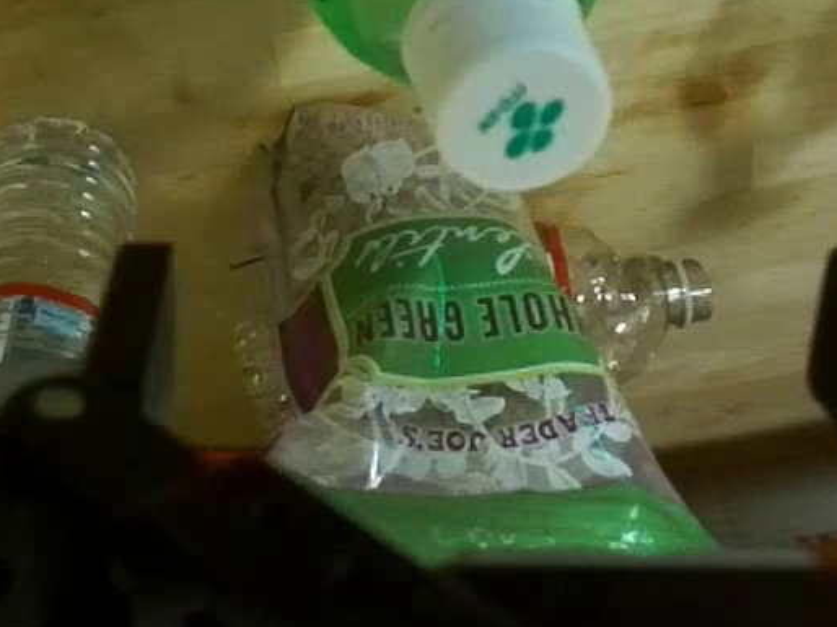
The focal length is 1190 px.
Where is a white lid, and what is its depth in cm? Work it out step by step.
Location: (497, 51)
Endpoints: (424, 109), (589, 39)
Size in pixels = √((589 − 424)² + (109 − 39)²) = 179 px
Physical size ≈ 2.9 cm
Distance from the camera = focal length × physical size ÷ size in pixels = 1190 × 2.9 ÷ 179 = 19.3 cm
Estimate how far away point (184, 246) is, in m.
0.485
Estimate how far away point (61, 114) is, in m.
0.442
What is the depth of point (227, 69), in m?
0.435
